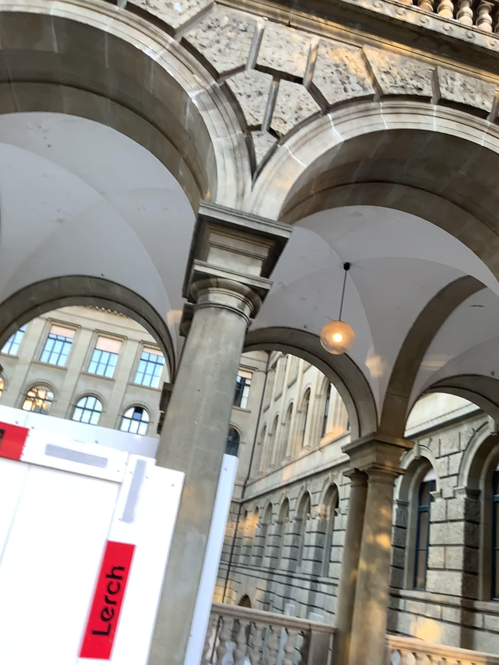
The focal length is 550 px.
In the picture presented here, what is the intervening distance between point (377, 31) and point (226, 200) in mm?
2136

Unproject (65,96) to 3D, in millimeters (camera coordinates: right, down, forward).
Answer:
(-1570, -1963, 4734)

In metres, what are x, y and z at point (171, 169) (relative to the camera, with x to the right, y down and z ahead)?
(-0.67, -1.36, 4.80)

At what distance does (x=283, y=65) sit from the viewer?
4.13 meters

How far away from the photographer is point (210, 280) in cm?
345

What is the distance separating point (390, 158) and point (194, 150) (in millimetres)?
1601

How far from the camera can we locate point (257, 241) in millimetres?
3553

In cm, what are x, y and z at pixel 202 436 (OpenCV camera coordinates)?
(-26, 62, 311)

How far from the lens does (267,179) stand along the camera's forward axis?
3830 mm

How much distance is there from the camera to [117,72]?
171 inches

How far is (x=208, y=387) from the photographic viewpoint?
3195 mm

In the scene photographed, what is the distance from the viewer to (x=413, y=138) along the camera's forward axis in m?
4.35

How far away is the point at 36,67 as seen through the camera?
4.43 meters

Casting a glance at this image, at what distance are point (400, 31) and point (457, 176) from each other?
1.27 m

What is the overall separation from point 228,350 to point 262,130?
1.69m

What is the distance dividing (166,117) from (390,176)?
1.96 metres

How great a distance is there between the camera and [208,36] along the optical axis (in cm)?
411
